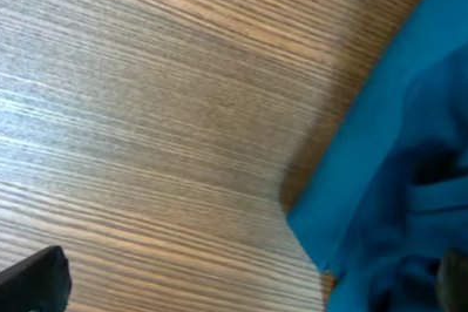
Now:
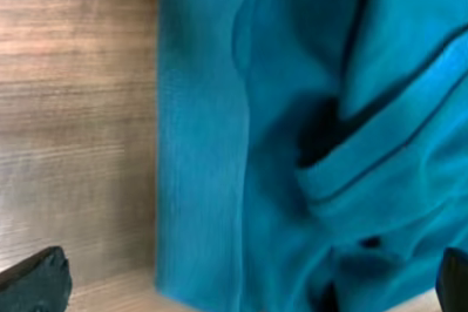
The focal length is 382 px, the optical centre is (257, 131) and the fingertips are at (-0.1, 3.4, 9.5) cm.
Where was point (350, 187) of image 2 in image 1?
[439, 212]
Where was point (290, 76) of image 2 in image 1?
[431, 124]
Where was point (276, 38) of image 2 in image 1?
[435, 97]
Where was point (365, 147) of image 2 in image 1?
[462, 191]
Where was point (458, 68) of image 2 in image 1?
out of view
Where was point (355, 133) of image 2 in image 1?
[460, 178]
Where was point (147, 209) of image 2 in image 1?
[306, 167]
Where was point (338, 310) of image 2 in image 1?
[388, 310]
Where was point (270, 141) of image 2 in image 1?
[400, 159]
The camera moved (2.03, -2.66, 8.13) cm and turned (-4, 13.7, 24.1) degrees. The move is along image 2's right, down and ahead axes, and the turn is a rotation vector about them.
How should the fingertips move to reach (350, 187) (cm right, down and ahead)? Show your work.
Same point in image 1: (439, 212)
Lens distortion: small
Corrected for the turn = (439, 212) rotated by (4, -13.7, -24.1) degrees = (348, 124)
Shift in y = 124 − 187 = -63 px
Pixels from centre = 124 − 131 = -7 px
Depth = (focal length × move down − pixels from centre × move ahead) ÷ shift = (382 × (-2.66) − (-7) × 8.13) ÷ (-63) = (-1016.12 − (-56.91)) ÷ (-63) = -959.21 ÷ (-63) = 15.2 cm
Right of the camera = (x − centre x) × depth ÷ focal length = (350 − 257) × 15.2 ÷ 382 = 3.7 cm
Down from the camera = (y − centre y) × depth ÷ focal length = (187 − 131) × 15.2 ÷ 382 = 2.2 cm
From the fingertips = (right, down, depth) − fingertips = (3.7, 2.2, 15.2) − (-0.1, 3.4, 9.5) = (3.8, -1.2, 5.7) cm
Would the fingertips close on that exact spot? no
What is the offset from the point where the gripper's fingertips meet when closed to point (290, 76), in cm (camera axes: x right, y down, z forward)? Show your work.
Same point in image 1: (431, 124)
Lens distortion: small
Corrected for the turn = (431, 124) rotated by (4, -13.7, -24.1) degrees = (311, 51)
Shift in y = 51 − 76 = -25 px
Pixels from centre = 51 − 131 = -80 px
Depth = (focal length × move down − pixels from centre × move ahead) ÷ shift = (382 × (-2.66) − (-80) × 8.13) ÷ (-25) = (-1016.12 − (-650.4)) ÷ (-25) = -365.72 ÷ (-25) = 14.6 cm
Right of the camera = (x − centre x) × depth ÷ focal length = (290 − 257) × 14.6 ÷ 382 = 1.3 cm
Down from the camera = (y − centre y) × depth ÷ focal length = (76 − 131) × 14.6 ÷ 382 = -2.1 cm
From the fingertips = (right, down, depth) − fingertips = (1.3, -2.1, 14.6) − (-0.1, 3.4, 9.5) = (1.4, -5.5, 5.1) cm
Would the fingertips close on that exact spot? no
